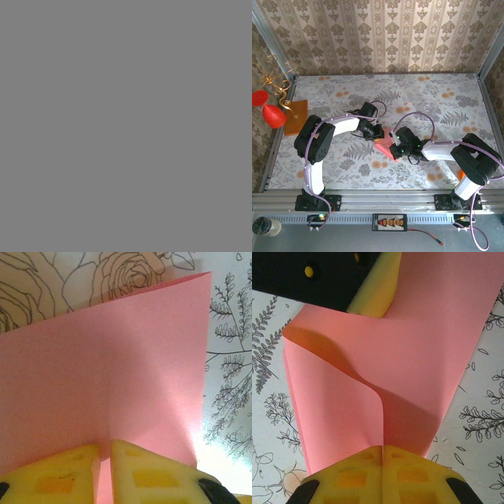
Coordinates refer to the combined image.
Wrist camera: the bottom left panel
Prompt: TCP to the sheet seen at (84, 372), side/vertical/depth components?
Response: left by 6 millimeters; up by 36 millimeters; back by 3 millimeters

